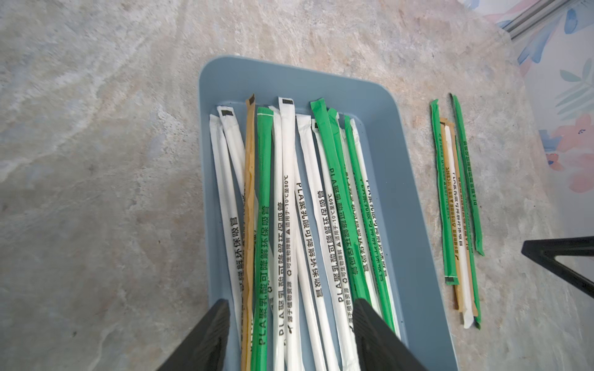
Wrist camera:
* **jaw tip to the blue-grey storage box at column 401, row 193 distance:** 159 millimetres
